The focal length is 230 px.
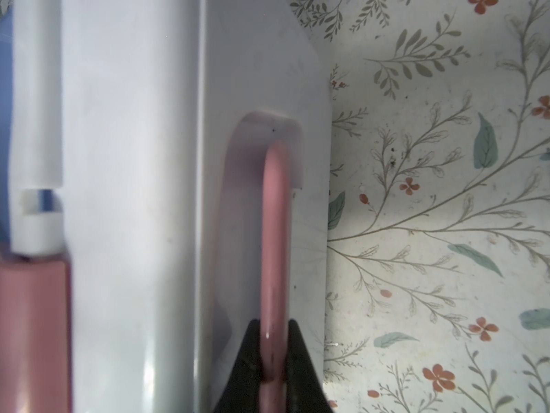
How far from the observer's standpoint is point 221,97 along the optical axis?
0.226 ft

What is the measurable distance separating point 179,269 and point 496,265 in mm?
199

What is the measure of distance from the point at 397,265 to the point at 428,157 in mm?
79

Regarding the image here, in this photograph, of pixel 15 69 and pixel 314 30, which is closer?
pixel 15 69

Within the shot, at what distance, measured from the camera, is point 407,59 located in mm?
171

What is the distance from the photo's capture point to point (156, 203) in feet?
0.201

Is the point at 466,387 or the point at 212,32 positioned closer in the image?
the point at 212,32

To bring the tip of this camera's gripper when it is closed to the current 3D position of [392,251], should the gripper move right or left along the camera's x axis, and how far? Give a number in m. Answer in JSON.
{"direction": "right", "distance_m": 0.092}

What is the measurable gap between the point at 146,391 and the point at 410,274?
17.7 centimetres

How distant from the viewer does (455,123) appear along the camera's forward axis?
162 mm

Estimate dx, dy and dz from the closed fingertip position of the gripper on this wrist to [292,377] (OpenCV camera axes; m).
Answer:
(0.006, -0.004, -0.030)

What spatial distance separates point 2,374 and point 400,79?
0.826 ft

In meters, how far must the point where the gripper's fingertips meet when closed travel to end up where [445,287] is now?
0.144

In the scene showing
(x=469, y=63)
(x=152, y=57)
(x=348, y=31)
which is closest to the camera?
(x=152, y=57)

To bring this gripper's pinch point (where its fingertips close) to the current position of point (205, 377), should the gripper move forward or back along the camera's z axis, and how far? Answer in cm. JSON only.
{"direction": "back", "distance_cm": 2.0}

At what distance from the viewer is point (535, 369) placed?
0.152 metres

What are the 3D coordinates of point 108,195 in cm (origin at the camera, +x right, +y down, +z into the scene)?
(-4.7, -0.3, 6.5)

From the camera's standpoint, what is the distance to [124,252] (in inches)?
2.56

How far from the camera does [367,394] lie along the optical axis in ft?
0.628

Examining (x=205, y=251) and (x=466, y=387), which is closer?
(x=205, y=251)

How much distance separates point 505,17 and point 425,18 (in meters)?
0.046

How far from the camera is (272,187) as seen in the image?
0.067 metres

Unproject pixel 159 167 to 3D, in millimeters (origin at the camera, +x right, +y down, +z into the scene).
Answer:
(-31, -10, 61)

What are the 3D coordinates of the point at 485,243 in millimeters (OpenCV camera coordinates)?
(144, 23, 159)

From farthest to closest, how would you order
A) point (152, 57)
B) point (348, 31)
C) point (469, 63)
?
point (348, 31) → point (469, 63) → point (152, 57)

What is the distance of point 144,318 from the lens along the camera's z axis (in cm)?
6.6

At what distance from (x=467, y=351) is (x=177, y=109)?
0.226 meters
